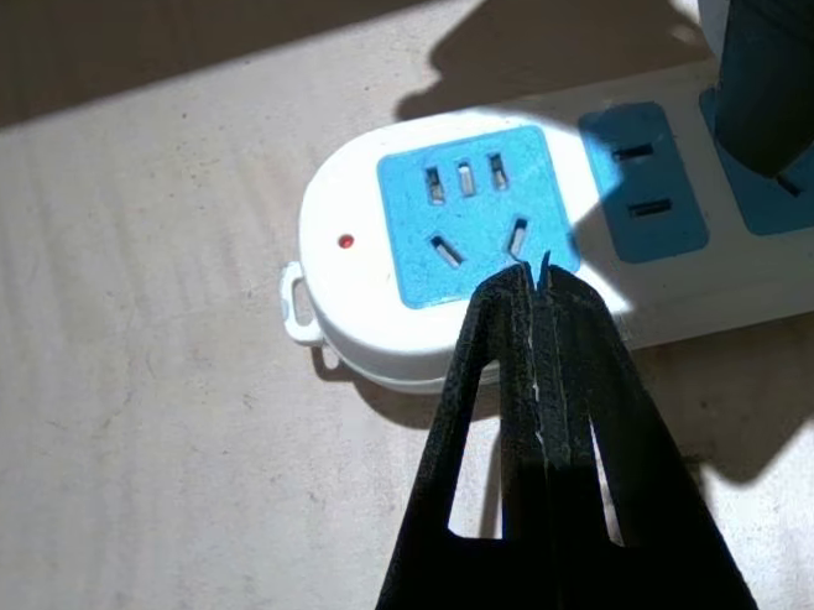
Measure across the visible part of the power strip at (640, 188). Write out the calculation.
Actual span ≈ 5.3 cm
Edges: (618, 80), (672, 341)
Span in the image = √((672 − 618)² + (341 − 80)²) = 267 px
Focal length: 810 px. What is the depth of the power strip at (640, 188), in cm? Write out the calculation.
Distance = focal length × actual span / span in the image = 810 × 5.3 / 267 = 16.1 cm
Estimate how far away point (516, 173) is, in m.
0.16
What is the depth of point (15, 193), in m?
0.23
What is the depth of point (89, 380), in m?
0.21
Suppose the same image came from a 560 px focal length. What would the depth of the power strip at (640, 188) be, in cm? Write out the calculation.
Distance = focal length × actual span / span in the image = 560 × 5.3 / 267 = 11.1 cm
